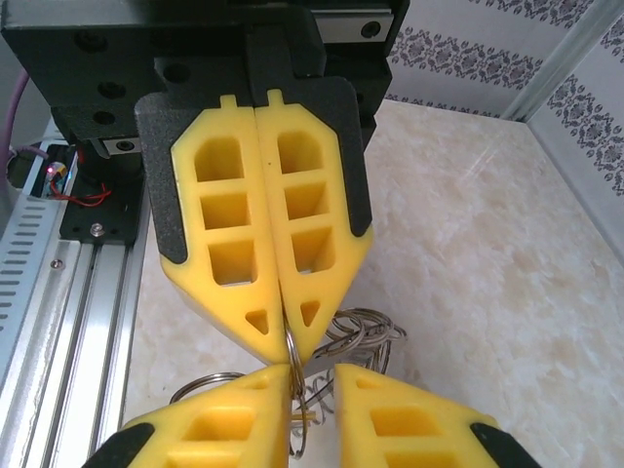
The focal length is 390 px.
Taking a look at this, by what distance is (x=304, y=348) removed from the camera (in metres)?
0.091

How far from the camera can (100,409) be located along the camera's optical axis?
0.306 m

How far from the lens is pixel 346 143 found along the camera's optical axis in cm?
9.5

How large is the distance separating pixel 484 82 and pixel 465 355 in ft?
1.999

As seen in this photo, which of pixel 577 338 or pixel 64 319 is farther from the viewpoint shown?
pixel 577 338

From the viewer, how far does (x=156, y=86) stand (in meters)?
0.103

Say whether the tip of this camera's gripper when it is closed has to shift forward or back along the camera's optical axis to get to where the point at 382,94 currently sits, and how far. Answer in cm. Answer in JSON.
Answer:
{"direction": "forward", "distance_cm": 4.0}

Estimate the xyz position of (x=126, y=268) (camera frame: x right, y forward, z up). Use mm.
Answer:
(-187, 384, -31)

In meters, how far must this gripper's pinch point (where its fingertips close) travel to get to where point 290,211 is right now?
0.043

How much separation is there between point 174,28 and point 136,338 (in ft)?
1.042

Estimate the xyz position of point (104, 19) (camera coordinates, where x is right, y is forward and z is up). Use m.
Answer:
(-0.047, 0.086, 0.050)

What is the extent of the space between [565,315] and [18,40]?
604 mm

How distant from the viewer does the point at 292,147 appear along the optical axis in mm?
96

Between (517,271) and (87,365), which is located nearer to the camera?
(87,365)

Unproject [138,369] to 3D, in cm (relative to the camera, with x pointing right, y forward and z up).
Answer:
(-15.1, 33.1, -11.4)

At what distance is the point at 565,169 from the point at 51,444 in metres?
0.887

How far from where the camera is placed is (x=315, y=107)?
93 mm

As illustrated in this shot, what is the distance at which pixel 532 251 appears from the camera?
0.567 metres

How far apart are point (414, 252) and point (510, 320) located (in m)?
0.144

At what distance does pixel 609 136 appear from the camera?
0.681 m

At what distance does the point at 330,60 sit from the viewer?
4.81 inches

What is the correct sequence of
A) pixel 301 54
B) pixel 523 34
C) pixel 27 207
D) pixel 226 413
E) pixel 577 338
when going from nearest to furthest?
pixel 226 413, pixel 301 54, pixel 27 207, pixel 577 338, pixel 523 34

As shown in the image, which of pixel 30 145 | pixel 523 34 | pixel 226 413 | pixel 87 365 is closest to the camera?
pixel 226 413

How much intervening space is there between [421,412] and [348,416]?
14 millimetres

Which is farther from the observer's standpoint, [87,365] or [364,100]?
[87,365]

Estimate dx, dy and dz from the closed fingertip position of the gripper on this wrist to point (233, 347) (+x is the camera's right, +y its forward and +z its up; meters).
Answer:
(-0.075, 0.271, -0.069)

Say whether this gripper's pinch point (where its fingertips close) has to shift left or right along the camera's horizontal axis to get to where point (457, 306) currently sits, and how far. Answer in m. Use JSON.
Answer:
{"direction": "right", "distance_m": 0.177}
